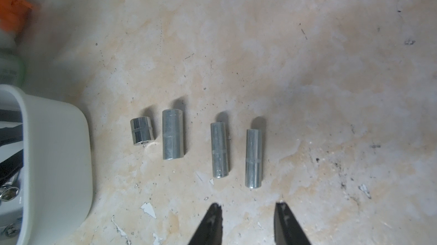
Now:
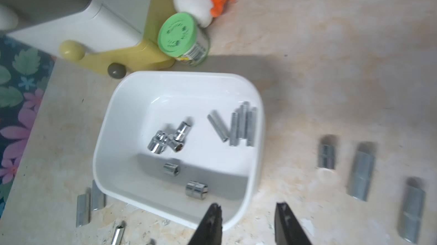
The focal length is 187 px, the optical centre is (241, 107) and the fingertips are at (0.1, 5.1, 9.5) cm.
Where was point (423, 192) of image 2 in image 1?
[223, 123]
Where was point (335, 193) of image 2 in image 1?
[163, 163]
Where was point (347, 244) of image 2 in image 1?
[183, 208]
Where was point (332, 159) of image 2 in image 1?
[147, 130]
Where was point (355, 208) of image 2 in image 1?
[182, 168]
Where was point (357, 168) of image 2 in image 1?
[164, 128]
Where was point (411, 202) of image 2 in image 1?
[213, 137]
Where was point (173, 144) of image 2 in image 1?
[1, 193]
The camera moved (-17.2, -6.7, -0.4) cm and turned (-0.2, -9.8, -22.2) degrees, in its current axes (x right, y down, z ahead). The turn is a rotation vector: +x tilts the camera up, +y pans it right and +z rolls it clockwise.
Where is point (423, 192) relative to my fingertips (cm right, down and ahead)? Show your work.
Match in image 1: (223, 123)
Lens distortion: small
Without the rotation = (223, 123) rotated by (0.2, 9.8, 22.2) degrees = (250, 120)
Disparity in x = 250 - 423 = -173 px
Pixels from centre = 250 - 241 = 9 px
Depth = (focal length * move right - pixels from centre * move ahead) / disparity = (187 * (-17.2) - 9 * (-0.4)) / (-173) = (-3216.4 - (-3.6)) / (-173) = -3212.8 / (-173) = 18.6 cm
Right of the camera ≈ 18.2 cm
Down from the camera ≈ 8.0 cm
Offset = (right, down, depth) - fingertips = (18.2, 8.0, 18.6) - (0.1, 5.1, 9.5) = (18.1, 2.9, 9.1) cm
Between the fingers? no
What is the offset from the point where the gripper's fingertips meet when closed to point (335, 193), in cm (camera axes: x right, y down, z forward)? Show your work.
Match in image 1: (163, 163)
Lens distortion: small
Without the rotation = (163, 163) rotated by (0.2, 9.8, 22.2) degrees = (184, 133)
Disparity in x = 184 - 335 = -151 px
Pixels from centre = 184 - 241 = -57 px
Depth = (focal length * move right - pixels from centre * move ahead) / disparity = (187 * (-17.2) - (-57) * (-0.4)) / (-151) = (-3216.4 - 22.8) / (-151) = -3239.2 / (-151) = 21.5 cm
Right of the camera ≈ 10.7 cm
Down from the camera ≈ 9.3 cm
Offset = (right, down, depth) - fingertips = (10.7, 9.3, 21.5) - (0.1, 5.1, 9.5) = (10.6, 4.2, 12.0) cm
Between the fingers? no
